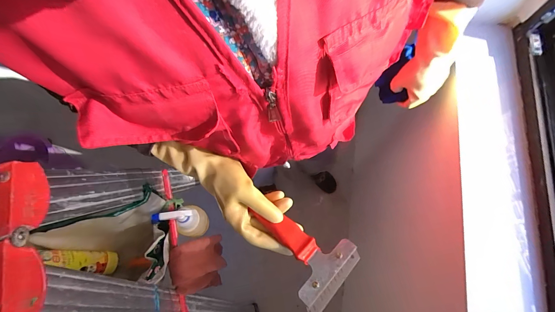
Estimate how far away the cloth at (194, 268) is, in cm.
78.6
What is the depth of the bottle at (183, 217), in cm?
70.4
